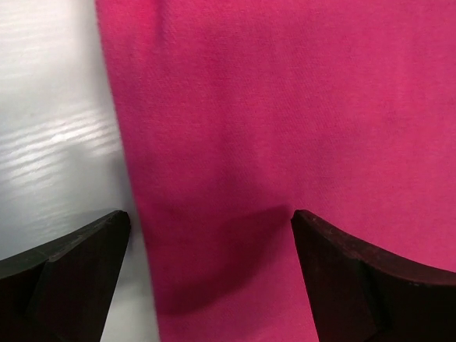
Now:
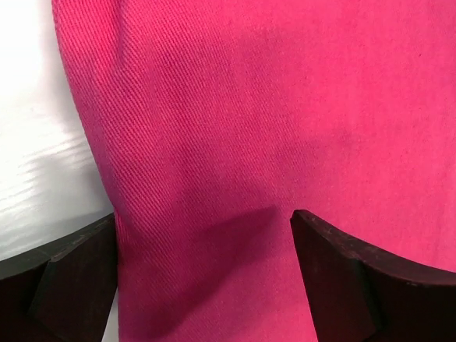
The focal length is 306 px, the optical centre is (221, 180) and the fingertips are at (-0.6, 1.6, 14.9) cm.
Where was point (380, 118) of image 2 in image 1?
[430, 93]
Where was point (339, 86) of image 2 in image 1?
[386, 58]
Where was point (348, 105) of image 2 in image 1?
[396, 79]
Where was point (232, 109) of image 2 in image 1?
[272, 85]
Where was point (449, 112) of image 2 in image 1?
out of view
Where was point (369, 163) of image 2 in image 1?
[416, 142]
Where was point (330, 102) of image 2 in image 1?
[376, 76]
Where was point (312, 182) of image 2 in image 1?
[354, 162]
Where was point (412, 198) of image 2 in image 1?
out of view
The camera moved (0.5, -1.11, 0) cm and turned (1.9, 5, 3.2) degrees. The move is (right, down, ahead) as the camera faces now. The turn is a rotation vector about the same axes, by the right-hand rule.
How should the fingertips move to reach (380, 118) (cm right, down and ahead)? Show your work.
Match in image 1: (430, 93)
Lens distortion: small
Corrected for the turn = (430, 93) rotated by (-1.9, -5, -3.2) degrees = (387, 98)
Disparity in y = 98 - 118 = -20 px
Pixels from centre = 98 - 180 = -82 px
Depth = (focal length * move down - pixels from centre * move ahead) / disparity = (306 * (-1.11) - (-82) * 0) / (-20) = (-339.66 - 0) / (-20) = -339.66 / (-20) = 17.0 cm
Right of the camera = (x - centre x) * depth / focal length = (380 - 221) * 17.0 / 306 = 8.8 cm
Down from the camera = (y - centre y) * depth / focal length = (118 - 180) * 17.0 / 306 = -3.4 cm
From the fingertips = (right, down, depth) - fingertips = (8.8, -3.4, 17.0) - (-0.6, 1.6, 14.9) = (9.4, -5.0, 2.1) cm
Is that point where the fingertips would close? no
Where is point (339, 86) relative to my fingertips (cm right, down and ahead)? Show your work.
Match in image 1: (386, 58)
Lens distortion: small
Corrected for the turn = (386, 58) rotated by (-1.9, -5, -3.2) degrees = (345, 66)
Disparity in y = 66 - 86 = -20 px
Pixels from centre = 66 - 180 = -114 px
Depth = (focal length * move down - pixels from centre * move ahead) / disparity = (306 * (-1.11) - (-114) * 0) / (-20) = (-339.66 - 0) / (-20) = -339.66 / (-20) = 17.0 cm
Right of the camera = (x - centre x) * depth / focal length = (339 - 221) * 17.0 / 306 = 6.6 cm
Down from the camera = (y - centre y) * depth / focal length = (86 - 180) * 17.0 / 306 = -5.2 cm
From the fingertips = (right, down, depth) - fingertips = (6.6, -5.2, 17.0) - (-0.6, 1.6, 14.9) = (7.2, -6.8, 2.1) cm
Is that point where the fingertips would close? no
